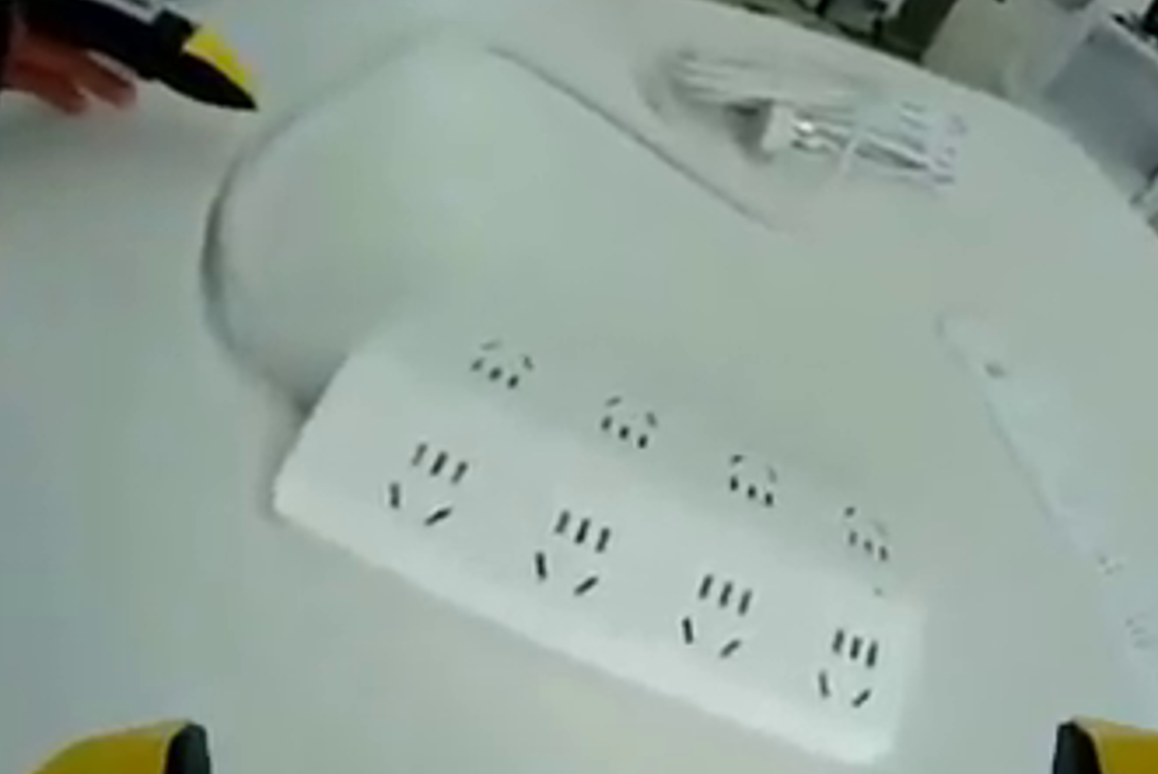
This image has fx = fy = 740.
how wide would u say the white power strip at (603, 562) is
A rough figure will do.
7 cm
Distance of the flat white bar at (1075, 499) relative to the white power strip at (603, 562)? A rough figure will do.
28 cm
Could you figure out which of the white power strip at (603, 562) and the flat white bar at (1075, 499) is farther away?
The flat white bar
